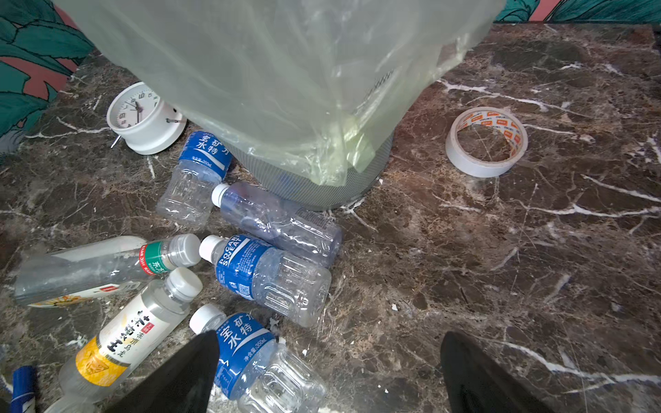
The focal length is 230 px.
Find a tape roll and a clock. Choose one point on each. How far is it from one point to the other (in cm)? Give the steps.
Tape roll: at (487, 116), depth: about 32.4 cm
Clock: at (141, 118), depth: about 38.8 cm
Difference across the image: about 53.7 cm
Depth difference = 38.8 - 32.4 = 6.4 cm
Total distance = sqrt(difference across the image^2 + depth difference^2) = sqrt(53.7^2 + 6.4^2) = 54.1 cm
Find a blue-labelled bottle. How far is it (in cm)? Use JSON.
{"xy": [290, 380], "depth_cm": 25.5}
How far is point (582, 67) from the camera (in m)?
0.346
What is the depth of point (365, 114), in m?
0.149
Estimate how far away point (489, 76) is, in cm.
36.6
